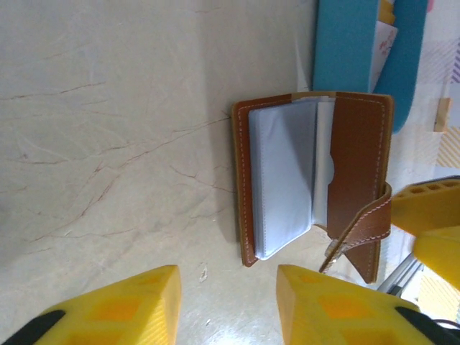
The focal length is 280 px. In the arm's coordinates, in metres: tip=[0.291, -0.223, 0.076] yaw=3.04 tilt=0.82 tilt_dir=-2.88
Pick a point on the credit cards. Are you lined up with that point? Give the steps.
Credit cards: at (385, 44)
Where the gripper would land if lowered straight down: (141, 232)
Gap right in the picture ≈ 0.207 m
Gap up in the picture ≈ 0.112 m
Picture right, in the arm's axes = (cos(yaw), sin(yaw)) = (cos(3.04), sin(3.04)) = (-0.995, 0.101)
Picture up, in the arm's axes = (-sin(yaw), cos(yaw)) = (-0.101, -0.995)
Move = gap right × picture right + gap up × picture up = 0.207 × (-0.995, 0.101) + 0.112 × (-0.101, -0.995) = (-0.217, -0.091) m
New position = tip + move = (0.291, -0.223) + (-0.217, -0.091) = (0.074, -0.314) m
Distance to move = √((-0.217)² + (-0.091)²) = 0.235 m
Lined up (within 0.02 m)? 0.235 ≥ 0.02, so no
